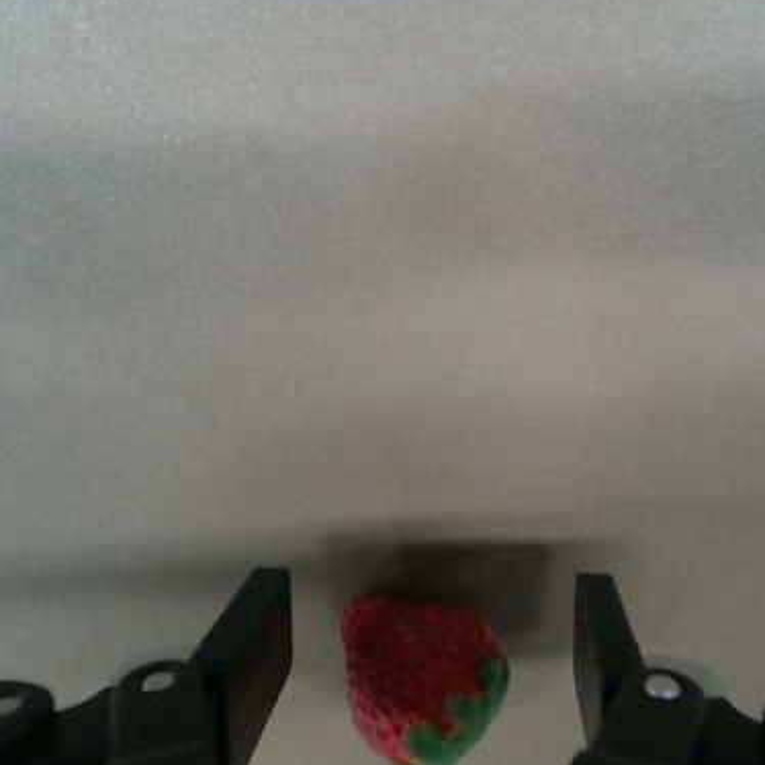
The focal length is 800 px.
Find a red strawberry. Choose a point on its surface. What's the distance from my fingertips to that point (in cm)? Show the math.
Where the fingertips would meet: at (431, 639), depth ~ 16.4 cm
Red strawberry: at (426, 667), depth ~ 14.7 cm
Forward = object depth - fingertip depth = 14.7 - 16.4 = -1.7 cm
Right of the fingertips ~ 0.0 cm
Down from the fingertips ~ -0.1 cm
Distance = sqrt(forward**2 + right**2 + down**2) = sqrt((-1.7)**2 + 0.0**2 + (-0.1)**2) = 1.7 cm
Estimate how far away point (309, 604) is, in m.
0.166
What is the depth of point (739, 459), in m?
0.156
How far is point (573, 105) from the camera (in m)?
0.137
